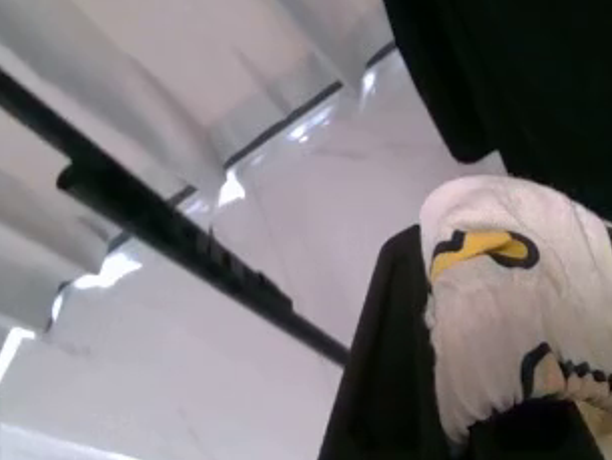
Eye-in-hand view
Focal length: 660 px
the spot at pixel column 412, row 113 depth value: 1.4 meters
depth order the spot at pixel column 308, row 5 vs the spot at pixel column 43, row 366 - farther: the spot at pixel column 43, row 366
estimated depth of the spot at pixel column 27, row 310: 1.5 meters
